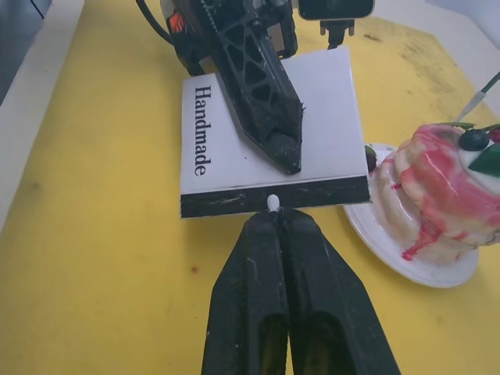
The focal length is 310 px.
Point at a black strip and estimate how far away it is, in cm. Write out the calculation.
Pixel: (344, 191)
Edge pixels: (180, 207), (367, 188)
Size in the image = sqrt((367 - 180)^2 + (207 - 188)^2) = 188 px
Actual size ≈ 7.9 cm
Depth = focal length * actual size / size in the image = 310 * 7.9 / 188 = 13.0 cm
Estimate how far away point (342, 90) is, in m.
0.14
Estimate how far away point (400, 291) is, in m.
0.20
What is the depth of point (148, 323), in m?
0.14
